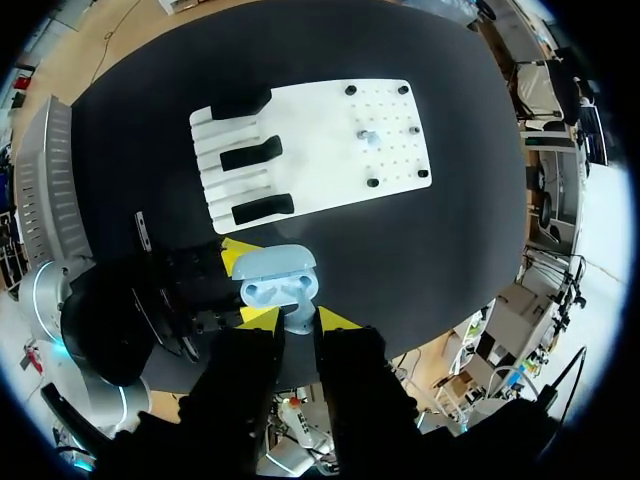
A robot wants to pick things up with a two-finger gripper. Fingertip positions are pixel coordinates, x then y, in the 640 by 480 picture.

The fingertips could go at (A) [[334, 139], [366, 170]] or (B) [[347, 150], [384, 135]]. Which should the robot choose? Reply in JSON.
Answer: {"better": "B", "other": "misses"}

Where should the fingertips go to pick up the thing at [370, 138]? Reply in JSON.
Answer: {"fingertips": [[359, 124], [375, 153]]}

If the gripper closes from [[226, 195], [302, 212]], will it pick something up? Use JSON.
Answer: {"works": true}

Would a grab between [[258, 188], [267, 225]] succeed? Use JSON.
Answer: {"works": true}

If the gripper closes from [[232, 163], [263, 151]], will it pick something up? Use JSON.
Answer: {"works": false, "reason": "too_narrow"}

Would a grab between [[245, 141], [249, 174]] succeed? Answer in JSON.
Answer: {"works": true}

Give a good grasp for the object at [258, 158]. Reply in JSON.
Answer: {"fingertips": [[248, 138], [256, 174]]}

